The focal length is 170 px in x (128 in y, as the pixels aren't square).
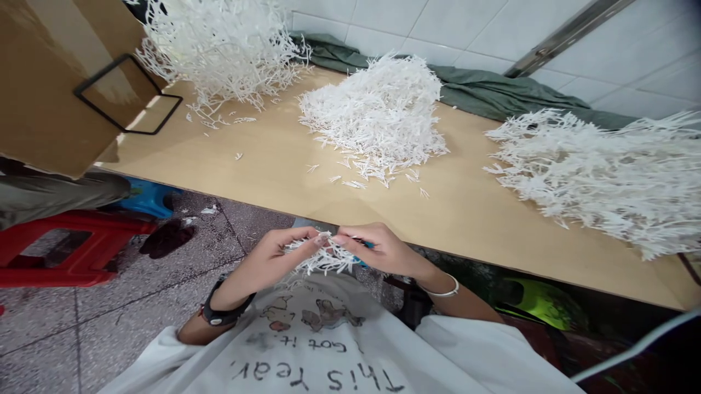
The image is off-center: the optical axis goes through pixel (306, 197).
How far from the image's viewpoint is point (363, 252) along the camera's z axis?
0.604 feet

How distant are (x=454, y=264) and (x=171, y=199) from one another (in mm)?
1862

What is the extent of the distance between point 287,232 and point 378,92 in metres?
0.344

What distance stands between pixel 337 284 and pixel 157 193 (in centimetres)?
104.5

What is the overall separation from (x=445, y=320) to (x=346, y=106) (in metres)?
0.471

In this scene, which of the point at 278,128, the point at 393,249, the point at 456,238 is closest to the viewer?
the point at 393,249

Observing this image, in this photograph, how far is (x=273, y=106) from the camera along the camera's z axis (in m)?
0.392

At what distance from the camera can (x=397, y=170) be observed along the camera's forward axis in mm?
341

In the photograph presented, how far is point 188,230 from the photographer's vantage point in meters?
0.948

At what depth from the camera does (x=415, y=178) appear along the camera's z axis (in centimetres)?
34.1

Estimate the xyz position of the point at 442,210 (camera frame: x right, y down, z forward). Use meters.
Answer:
(0.252, 0.032, 0.317)

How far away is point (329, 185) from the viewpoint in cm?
31.0

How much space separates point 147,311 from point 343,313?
40.78 inches

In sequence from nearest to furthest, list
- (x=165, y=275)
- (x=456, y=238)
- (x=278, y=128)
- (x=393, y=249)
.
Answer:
(x=393, y=249) < (x=456, y=238) < (x=278, y=128) < (x=165, y=275)

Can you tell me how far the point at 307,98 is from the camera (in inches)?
15.57

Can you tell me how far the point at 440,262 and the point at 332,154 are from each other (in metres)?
1.221

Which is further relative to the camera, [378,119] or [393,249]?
[378,119]

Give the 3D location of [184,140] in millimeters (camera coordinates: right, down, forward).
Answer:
(-227, -139, 318)

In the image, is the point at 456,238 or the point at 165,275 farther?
the point at 165,275

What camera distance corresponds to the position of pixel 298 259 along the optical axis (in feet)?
0.549

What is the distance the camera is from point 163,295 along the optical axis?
0.805 m

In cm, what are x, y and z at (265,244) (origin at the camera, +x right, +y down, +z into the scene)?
(-4.3, 6.5, 17.9)

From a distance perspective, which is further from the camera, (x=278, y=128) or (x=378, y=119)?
(x=278, y=128)
